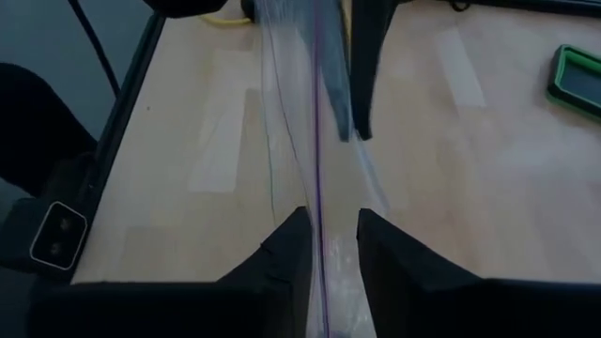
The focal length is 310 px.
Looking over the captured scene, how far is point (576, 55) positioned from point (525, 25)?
9.0 cm

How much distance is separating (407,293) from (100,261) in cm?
27.0

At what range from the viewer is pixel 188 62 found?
0.368 m

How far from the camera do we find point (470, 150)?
346mm

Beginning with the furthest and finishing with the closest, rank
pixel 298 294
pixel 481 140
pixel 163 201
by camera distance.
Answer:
pixel 481 140 → pixel 163 201 → pixel 298 294

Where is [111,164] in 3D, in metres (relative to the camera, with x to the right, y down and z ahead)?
(-0.184, -0.005, 0.292)

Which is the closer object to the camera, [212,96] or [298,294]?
[298,294]

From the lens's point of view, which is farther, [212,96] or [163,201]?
[212,96]

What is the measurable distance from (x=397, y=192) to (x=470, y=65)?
24.5 centimetres

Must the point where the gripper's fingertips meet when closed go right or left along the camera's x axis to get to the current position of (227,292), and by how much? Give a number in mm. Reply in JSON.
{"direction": "left", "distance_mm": 19}

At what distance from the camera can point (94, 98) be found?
337 mm

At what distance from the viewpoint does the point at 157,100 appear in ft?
1.100

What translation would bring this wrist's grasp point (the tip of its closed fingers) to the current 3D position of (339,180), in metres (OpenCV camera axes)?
(0.028, -0.007, 0.200)

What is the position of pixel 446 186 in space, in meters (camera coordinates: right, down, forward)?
(0.153, 0.018, 0.319)

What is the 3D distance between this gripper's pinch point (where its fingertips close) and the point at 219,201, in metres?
0.197

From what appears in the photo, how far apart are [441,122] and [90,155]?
0.381m

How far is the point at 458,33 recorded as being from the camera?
45.6 cm

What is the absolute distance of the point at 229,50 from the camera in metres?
0.386

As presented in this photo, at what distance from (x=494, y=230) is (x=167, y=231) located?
1.024 feet

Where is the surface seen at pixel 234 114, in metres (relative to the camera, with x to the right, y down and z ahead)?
(-0.075, -0.062, 0.337)

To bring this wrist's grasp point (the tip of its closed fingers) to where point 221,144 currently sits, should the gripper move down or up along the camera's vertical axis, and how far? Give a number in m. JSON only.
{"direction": "up", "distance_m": 0.045}

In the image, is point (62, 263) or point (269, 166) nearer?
point (62, 263)

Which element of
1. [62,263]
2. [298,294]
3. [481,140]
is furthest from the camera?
[481,140]

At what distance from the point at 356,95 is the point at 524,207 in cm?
30.8

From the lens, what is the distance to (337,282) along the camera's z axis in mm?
260

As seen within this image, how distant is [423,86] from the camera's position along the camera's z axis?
0.390 metres

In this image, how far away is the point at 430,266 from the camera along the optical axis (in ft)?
0.205
